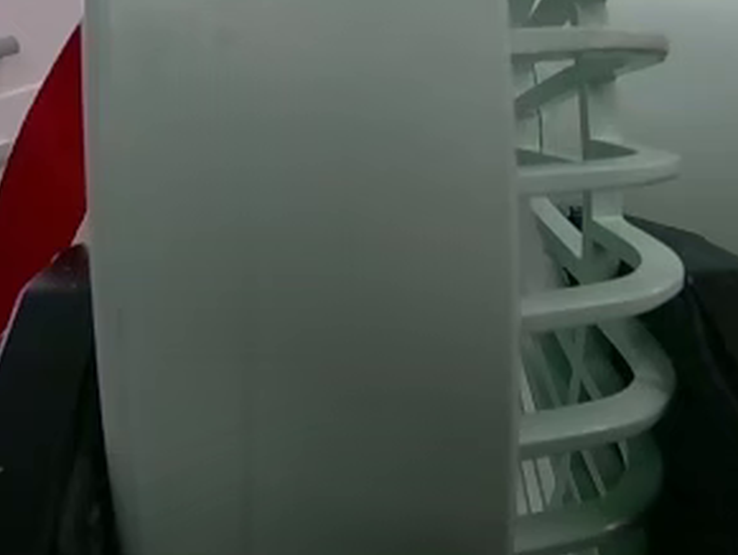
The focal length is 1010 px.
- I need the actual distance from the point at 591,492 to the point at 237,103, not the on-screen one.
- 0.038 m
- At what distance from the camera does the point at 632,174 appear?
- 0.071 m
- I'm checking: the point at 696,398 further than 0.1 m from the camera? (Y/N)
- N
